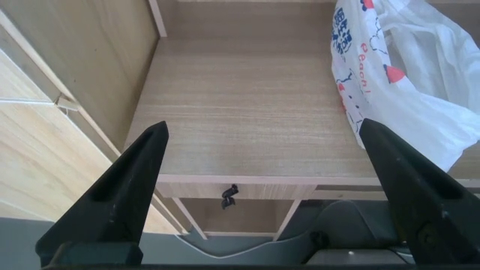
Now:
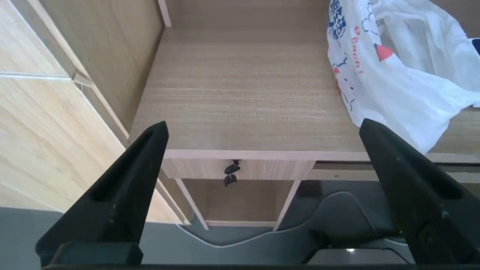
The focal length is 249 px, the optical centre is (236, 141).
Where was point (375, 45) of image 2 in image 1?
[384, 66]
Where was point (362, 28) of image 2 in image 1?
[370, 46]
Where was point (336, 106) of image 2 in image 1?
[340, 126]
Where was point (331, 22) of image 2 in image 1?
[335, 34]
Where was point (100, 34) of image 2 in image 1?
[88, 52]
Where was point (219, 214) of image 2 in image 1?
[217, 224]
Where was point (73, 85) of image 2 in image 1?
[58, 109]
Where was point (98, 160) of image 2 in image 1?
[89, 177]
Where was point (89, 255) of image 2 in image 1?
on the gripper
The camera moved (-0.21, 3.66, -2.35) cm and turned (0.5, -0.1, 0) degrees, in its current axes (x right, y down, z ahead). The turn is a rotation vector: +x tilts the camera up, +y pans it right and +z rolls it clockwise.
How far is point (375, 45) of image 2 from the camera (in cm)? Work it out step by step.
Same point in image 1: (384, 66)
Lens distortion: small
Without the rotation = (384, 66) rotated by (-0.5, 0.1, 0) degrees = (384, 68)
Shift in y = 68 - 45 = 23 px
Pixels from centre = 68 - 141 = -73 px
Depth = (focal length * move down - pixels from centre * move ahead) / shift = (249 * 3.66 - (-73) * (-2.35)) / 23 = (911.34 - 171.55) / 23 = 739.79 / 23 = 32.2 cm
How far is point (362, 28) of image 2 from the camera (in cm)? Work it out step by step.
Same point in image 1: (370, 46)
Lens distortion: small
Without the rotation = (370, 46) rotated by (-0.5, 0.1, 0) degrees = (370, 48)
Shift in y = 48 - 28 = 20 px
Pixels from centre = 48 - 141 = -93 px
Depth = (focal length * move down - pixels from centre * move ahead) / shift = (249 * 3.66 - (-93) * (-2.35)) / 20 = (911.34 - 218.55) / 20 = 692.79 / 20 = 34.6 cm
